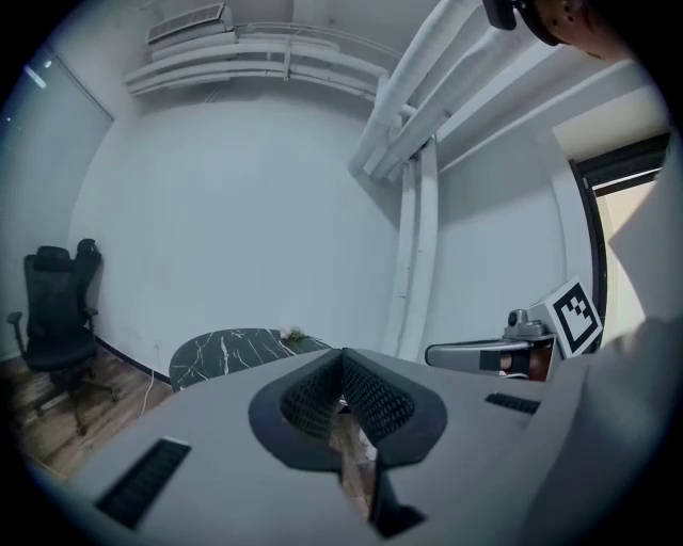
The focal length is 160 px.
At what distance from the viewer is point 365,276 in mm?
1301

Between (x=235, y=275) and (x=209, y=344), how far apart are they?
536 mm

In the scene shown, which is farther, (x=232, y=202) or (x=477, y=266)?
(x=232, y=202)

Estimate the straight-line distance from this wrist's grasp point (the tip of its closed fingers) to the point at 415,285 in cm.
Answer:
79.3

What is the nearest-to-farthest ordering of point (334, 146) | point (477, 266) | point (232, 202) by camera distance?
1. point (477, 266)
2. point (232, 202)
3. point (334, 146)

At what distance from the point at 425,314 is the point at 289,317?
89.8cm

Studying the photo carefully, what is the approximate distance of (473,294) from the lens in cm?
71.9

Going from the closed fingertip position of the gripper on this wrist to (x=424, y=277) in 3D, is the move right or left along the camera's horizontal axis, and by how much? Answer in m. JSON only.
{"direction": "right", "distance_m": 0.419}

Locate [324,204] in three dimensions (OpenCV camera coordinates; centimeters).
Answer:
(-13.5, -52.9, 122.8)

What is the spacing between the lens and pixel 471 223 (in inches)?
30.37

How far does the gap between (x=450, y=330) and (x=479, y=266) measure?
1.291ft

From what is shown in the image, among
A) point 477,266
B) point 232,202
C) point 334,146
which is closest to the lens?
point 477,266

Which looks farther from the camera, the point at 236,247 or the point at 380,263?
the point at 380,263

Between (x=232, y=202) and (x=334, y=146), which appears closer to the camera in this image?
(x=232, y=202)

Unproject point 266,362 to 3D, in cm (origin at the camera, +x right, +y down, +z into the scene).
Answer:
(-35.0, 42.5, 64.8)

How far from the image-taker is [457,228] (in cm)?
85.6

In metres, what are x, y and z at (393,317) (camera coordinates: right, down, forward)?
(0.315, 0.289, 0.945)

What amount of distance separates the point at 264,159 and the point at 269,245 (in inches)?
29.67

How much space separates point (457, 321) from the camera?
2.542 ft

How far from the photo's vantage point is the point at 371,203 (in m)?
1.343

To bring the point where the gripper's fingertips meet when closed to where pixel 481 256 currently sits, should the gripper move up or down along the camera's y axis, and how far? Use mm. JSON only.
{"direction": "up", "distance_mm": 128}

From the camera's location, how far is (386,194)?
139.3 cm

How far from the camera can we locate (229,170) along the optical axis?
1036 mm

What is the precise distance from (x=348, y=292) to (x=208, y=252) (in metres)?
1.109

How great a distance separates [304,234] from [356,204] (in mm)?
513

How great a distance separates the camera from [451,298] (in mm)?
833

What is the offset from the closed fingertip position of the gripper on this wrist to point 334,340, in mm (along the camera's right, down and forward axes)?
(-66, 500, 1096)
